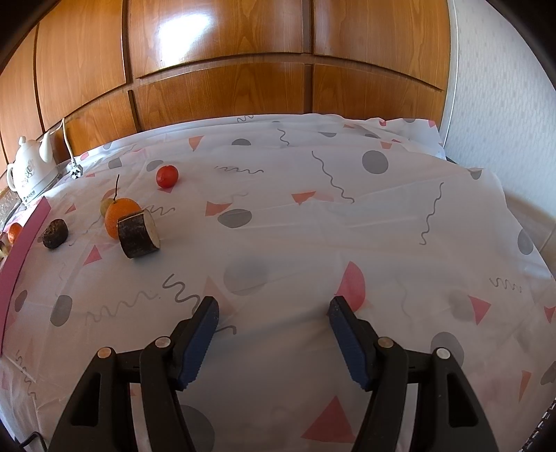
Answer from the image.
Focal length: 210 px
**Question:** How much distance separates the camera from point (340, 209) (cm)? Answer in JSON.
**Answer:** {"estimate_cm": 18.5}

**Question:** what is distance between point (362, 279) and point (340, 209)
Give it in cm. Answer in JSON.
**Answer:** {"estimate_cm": 7.6}

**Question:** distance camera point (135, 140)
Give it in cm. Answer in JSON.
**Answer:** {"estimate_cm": 36.6}

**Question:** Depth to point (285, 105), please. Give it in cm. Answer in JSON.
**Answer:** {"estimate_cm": 38.3}

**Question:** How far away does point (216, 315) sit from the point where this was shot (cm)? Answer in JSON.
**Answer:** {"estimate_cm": 10.9}

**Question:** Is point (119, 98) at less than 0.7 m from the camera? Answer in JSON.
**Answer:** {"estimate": true}

